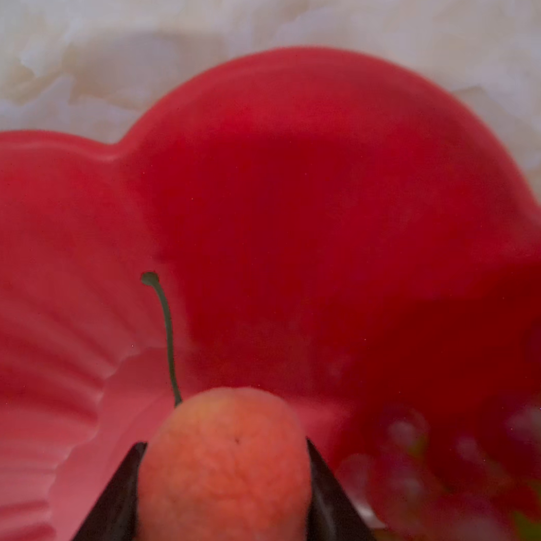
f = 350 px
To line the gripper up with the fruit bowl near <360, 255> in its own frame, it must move 4.5 cm up.
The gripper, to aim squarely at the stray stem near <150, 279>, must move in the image up.
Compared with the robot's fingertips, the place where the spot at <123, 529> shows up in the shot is lower.
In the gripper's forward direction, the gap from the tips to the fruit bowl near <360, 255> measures 2.5 cm.
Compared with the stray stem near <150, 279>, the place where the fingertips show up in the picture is lower.
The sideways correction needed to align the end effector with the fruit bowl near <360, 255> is 4.0 cm right.
